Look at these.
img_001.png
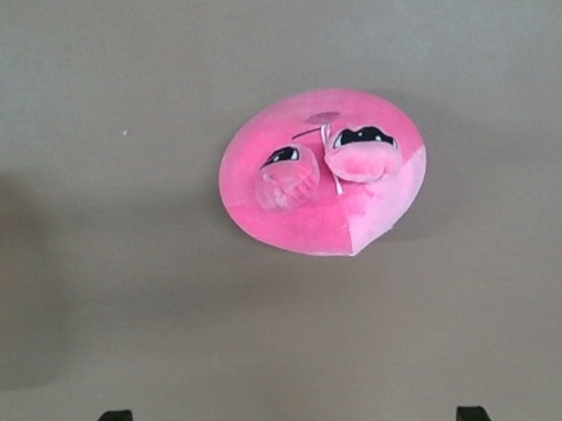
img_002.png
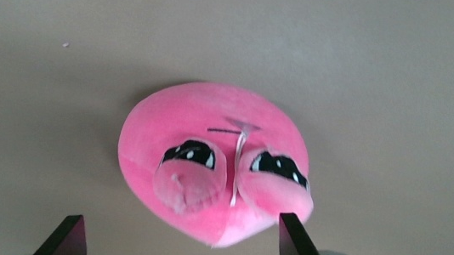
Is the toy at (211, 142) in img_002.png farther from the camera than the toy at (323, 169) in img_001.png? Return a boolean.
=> False
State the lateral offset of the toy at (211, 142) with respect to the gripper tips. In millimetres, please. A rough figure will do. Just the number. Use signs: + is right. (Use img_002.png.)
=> +17
